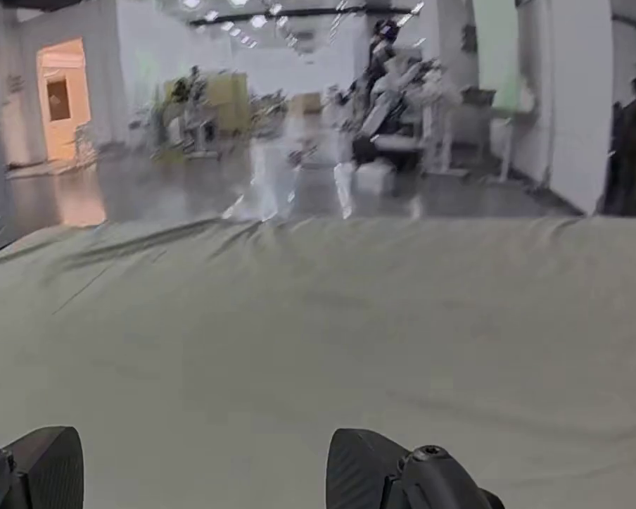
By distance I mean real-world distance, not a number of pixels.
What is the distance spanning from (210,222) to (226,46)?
6601 mm

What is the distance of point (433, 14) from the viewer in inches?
200.19

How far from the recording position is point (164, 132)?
6014 mm

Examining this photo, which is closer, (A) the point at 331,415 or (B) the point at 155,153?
(A) the point at 331,415

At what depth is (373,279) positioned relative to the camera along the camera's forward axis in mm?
725

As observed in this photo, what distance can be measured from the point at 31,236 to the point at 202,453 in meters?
0.88

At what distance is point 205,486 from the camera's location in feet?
0.98

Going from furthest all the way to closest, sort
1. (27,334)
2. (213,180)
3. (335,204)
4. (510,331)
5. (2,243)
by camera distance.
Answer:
(213,180) → (335,204) → (2,243) → (510,331) → (27,334)

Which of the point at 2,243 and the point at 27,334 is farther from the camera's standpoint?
the point at 2,243

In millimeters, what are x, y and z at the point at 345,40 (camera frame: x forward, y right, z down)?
(6596, 677, -3771)

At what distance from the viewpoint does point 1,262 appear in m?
0.71

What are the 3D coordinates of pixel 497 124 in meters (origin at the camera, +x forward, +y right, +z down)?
(4.208, 2.098, -1.410)

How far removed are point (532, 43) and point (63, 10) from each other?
7.22m

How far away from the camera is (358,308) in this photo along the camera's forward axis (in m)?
0.62

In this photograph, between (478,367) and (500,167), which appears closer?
(478,367)

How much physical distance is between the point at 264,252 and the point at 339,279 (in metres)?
0.19

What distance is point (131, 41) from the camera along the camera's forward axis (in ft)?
19.11

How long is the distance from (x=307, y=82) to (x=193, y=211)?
473.9cm

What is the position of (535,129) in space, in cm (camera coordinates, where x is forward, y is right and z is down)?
(341.5, 211.8, -113.2)

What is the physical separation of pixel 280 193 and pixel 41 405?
332.5 centimetres

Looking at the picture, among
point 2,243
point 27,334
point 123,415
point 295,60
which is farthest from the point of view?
point 295,60

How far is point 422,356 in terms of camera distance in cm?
50.9

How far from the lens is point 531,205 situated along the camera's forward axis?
134.56 inches
